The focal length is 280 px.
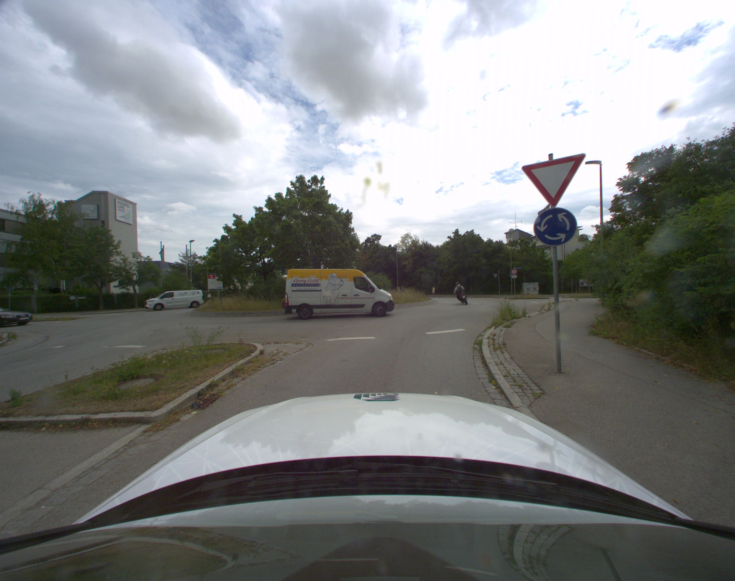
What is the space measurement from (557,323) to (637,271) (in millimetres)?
4833

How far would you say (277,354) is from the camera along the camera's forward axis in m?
6.51

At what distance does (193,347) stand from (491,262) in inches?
1518

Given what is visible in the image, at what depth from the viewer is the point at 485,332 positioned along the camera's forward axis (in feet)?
28.7

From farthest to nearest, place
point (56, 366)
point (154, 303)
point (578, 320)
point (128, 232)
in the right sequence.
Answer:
point (128, 232)
point (154, 303)
point (578, 320)
point (56, 366)

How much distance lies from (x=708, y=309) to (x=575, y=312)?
8.61 meters

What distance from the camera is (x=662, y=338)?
4.96 meters

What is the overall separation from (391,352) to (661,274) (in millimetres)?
5102

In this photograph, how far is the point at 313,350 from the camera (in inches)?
269

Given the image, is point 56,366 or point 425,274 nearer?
point 56,366

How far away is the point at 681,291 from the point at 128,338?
1433 cm

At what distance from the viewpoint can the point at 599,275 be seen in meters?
7.75

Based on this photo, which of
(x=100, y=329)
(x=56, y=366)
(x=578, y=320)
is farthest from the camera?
(x=100, y=329)

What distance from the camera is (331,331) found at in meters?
9.61

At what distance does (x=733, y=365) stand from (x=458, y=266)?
35.0 m

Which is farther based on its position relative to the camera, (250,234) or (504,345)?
(250,234)

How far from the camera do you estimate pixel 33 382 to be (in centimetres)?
492

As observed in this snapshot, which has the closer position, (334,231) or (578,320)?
(578,320)

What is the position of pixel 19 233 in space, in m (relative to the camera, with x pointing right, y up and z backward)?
(-42.48, 6.58, -33.12)

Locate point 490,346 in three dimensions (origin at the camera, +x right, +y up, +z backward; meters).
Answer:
(2.77, -1.34, -6.43)

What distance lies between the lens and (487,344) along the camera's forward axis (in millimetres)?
6640

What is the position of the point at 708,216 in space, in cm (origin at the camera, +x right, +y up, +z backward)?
(500, 106, -410)

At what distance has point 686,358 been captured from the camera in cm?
437
